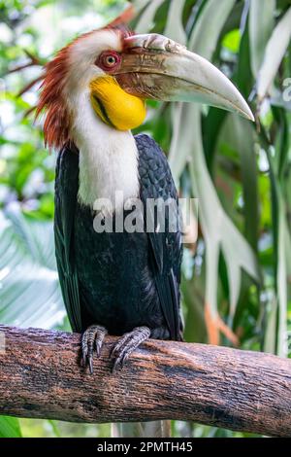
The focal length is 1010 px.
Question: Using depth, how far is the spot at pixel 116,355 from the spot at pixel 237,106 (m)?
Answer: Roughly 0.35 meters.

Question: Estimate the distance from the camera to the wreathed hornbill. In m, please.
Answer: Roughly 1.32 meters.

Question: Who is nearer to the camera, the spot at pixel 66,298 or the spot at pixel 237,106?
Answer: The spot at pixel 237,106.

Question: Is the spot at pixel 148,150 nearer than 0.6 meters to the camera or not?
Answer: No.

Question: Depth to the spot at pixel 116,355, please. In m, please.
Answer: Roughly 1.29 meters.

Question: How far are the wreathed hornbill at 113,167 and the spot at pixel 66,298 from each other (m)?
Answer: Roughly 0.24 meters.

